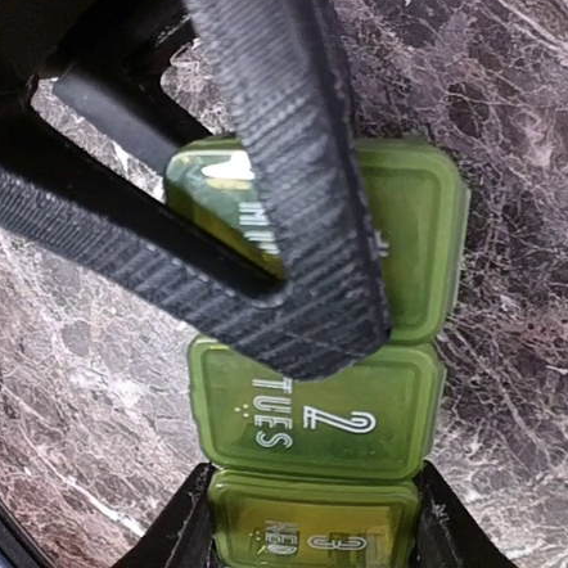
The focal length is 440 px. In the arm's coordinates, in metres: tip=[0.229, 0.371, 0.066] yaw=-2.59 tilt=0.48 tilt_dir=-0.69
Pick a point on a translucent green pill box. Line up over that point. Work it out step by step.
Translucent green pill box: at (359, 423)
Going straight down, the gripper lands at: (313, 483)
Offset right in the picture ~ 0.012 m
Offset up in the picture ~ 0.025 m
Picture right, in the arm's axes = (cos(yaw), sin(yaw)) = (cos(-2.59), sin(-2.59)) = (-0.852, -0.524)
Picture up, in the arm's axes = (-sin(yaw), cos(yaw)) = (0.524, -0.852)
Move = offset right * picture right + offset up * picture up = 0.012 * (-0.852, -0.524) + 0.025 * (0.524, -0.852) = (0.003, -0.028) m
Target = tip + move = (0.229, 0.371) + (0.003, -0.028) = (0.232, 0.343) m
Length of the move = sqrt(0.003**2 + (-0.028)**2) = 0.028 m
Lined up already (within 0.02 m)? 0.028 >= 0.02, so no
